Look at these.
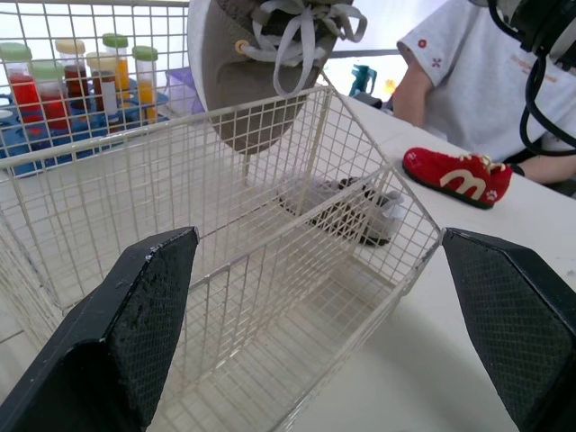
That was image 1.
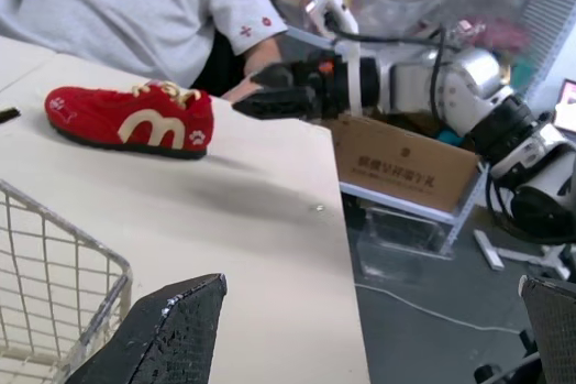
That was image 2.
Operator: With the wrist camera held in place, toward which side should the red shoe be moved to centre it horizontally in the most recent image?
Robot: Right
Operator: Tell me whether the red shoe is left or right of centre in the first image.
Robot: Right
